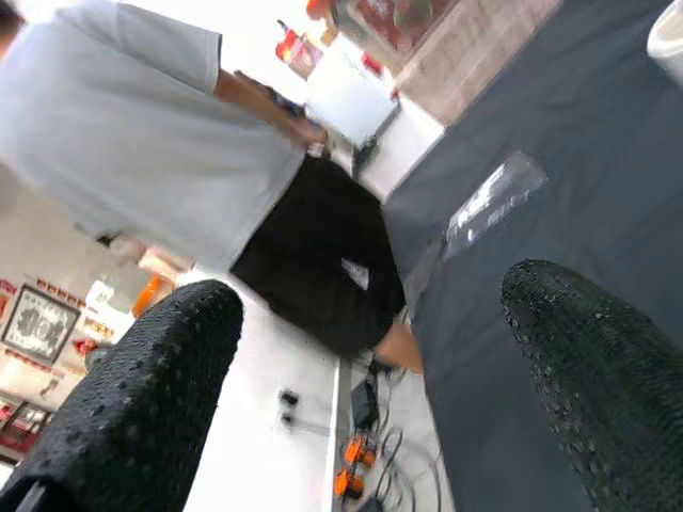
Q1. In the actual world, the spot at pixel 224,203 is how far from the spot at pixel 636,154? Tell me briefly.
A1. About 68.2 cm.

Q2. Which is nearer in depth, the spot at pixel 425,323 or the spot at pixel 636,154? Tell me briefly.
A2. It looks like the spot at pixel 636,154 is nearer.

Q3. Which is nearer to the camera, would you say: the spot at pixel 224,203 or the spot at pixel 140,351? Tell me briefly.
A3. It looks like the spot at pixel 140,351 is nearer.

